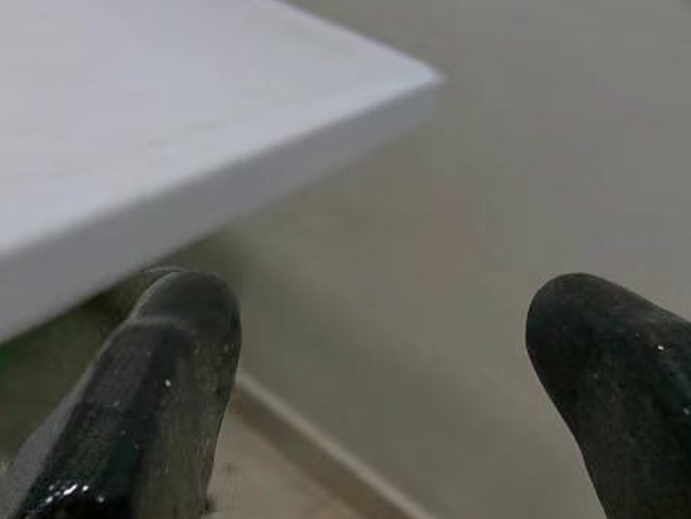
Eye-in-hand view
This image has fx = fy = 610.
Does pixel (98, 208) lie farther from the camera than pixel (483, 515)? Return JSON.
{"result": false}
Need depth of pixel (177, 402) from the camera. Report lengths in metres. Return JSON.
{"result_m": 0.069}
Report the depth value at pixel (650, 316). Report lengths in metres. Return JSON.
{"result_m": 0.080}
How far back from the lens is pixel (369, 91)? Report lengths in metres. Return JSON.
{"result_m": 0.441}
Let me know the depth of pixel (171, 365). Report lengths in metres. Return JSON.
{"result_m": 0.070}
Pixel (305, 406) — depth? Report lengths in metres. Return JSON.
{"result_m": 0.960}
